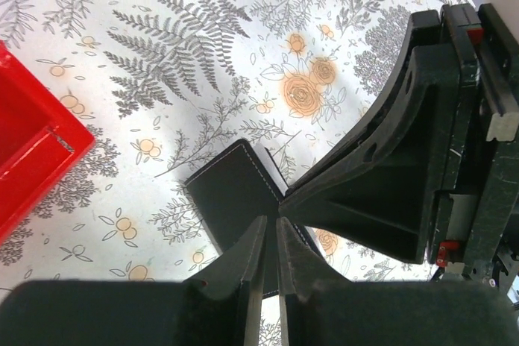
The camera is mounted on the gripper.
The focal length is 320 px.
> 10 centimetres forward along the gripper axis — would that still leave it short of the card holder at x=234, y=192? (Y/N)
N.
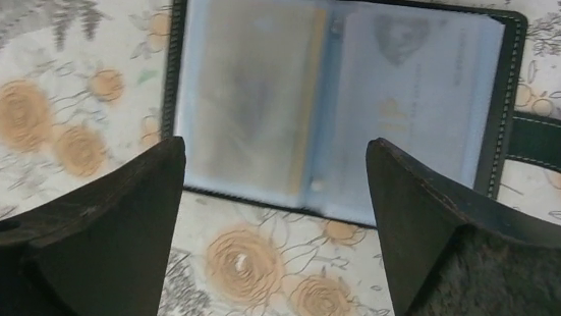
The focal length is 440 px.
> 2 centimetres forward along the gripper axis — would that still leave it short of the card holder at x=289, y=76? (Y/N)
Y.
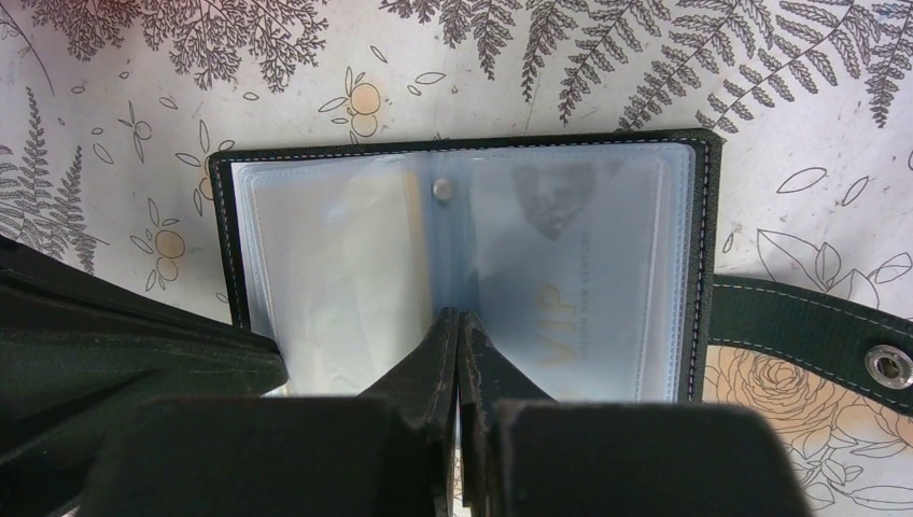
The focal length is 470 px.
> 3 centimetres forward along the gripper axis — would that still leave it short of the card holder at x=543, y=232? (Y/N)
N.
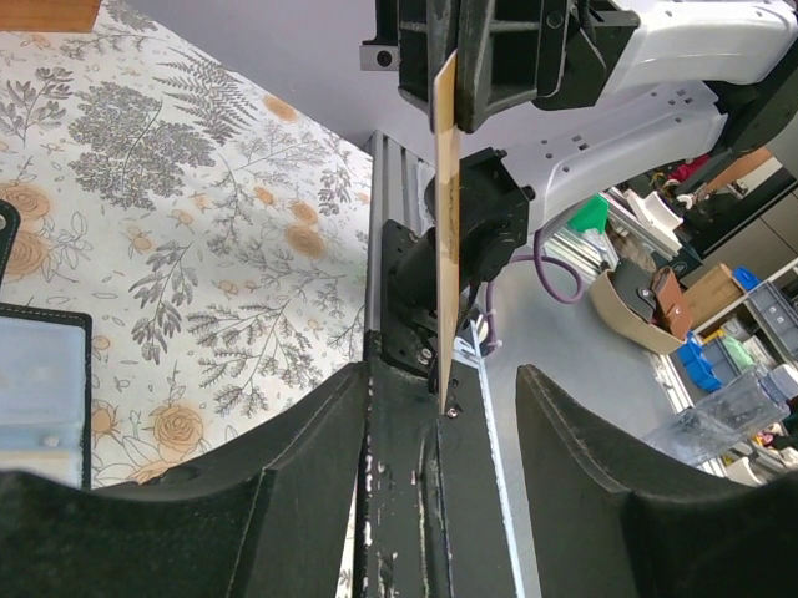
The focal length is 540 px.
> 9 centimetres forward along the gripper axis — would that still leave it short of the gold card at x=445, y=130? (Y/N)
N.
